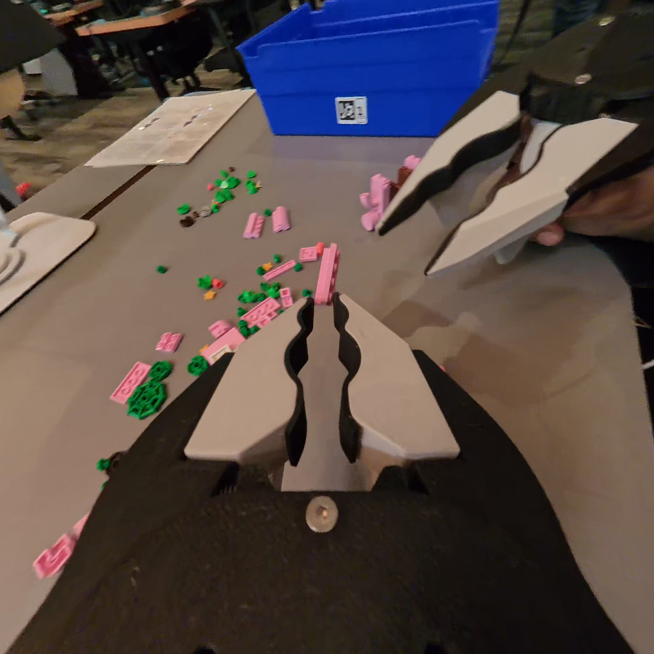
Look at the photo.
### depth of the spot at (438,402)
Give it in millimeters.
Estimated at 77 mm.

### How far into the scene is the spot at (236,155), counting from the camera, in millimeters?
I'd say 411 mm.

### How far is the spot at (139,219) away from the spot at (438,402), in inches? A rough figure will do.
My estimate is 17 in.

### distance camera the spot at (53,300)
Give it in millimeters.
It's roughly 289 mm from the lens.

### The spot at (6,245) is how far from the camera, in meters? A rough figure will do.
The depth is 0.35 m.

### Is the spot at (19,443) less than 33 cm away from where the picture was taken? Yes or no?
Yes

